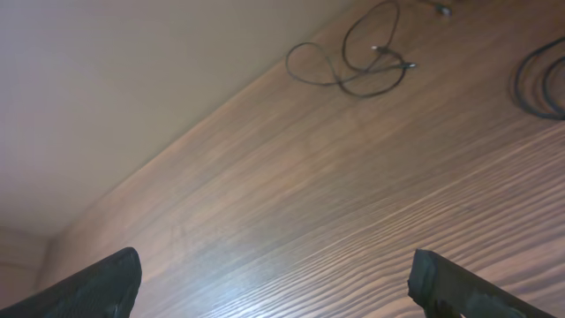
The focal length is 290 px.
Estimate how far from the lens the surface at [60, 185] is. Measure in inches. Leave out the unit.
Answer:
34.2
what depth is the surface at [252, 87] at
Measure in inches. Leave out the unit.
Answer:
29.9
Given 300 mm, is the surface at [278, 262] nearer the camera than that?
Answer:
no
